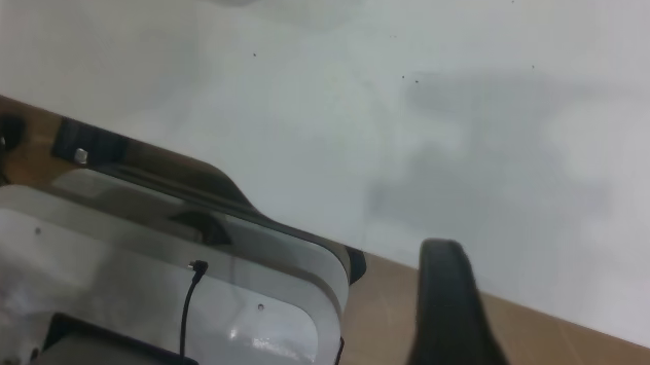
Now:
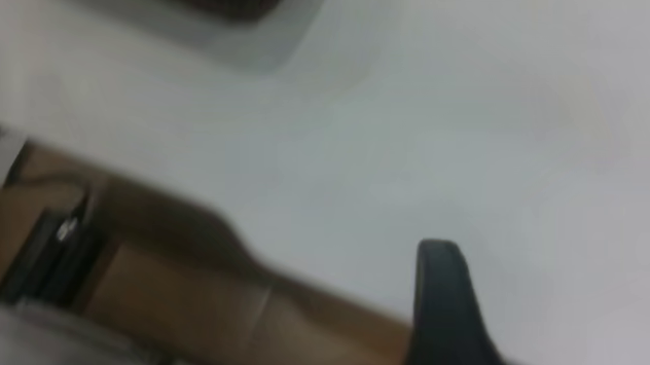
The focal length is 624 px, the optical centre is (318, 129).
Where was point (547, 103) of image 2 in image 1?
[572, 22]
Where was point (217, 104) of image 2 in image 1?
[199, 52]
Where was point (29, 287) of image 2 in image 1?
[84, 140]
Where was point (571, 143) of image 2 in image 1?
[597, 69]
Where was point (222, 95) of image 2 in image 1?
[204, 41]
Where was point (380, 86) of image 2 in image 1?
[377, 17]
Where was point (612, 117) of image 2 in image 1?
[649, 34]
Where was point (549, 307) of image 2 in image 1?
[559, 249]
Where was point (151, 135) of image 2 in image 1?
[136, 92]
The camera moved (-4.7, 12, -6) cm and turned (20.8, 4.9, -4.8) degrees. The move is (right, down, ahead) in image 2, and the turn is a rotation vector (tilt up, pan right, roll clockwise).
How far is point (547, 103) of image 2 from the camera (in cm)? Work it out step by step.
In image 1: (572, 22)
Lens distortion: small
With the camera's turn undone = (572, 22) rotated by (-20.8, -4.9, 4.8) degrees = (512, 270)
Disparity in y = 270 - 103 = 167 px
Pixels from centre = 270 - 129 = 141 px
Depth = (focal length * move down - pixels from centre * move ahead) / disparity = (624 * 12 - 141 * (-6)) / 167 = (7488 - (-846)) / 167 = 8334 / 167 = 49.9 cm
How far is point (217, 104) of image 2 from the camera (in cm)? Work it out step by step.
In image 1: (199, 52)
Lens distortion: small
With the camera's turn undone = (199, 52) rotated by (-20.8, -4.9, 4.8) degrees = (137, 270)
Disparity in y = 270 - 104 = 166 px
Pixels from centre = 270 - 129 = 141 px
Depth = (focal length * move down - pixels from centre * move ahead) / disparity = (624 * 12 - 141 * (-6)) / 166 = (7488 - (-846)) / 166 = 8334 / 166 = 50.2 cm
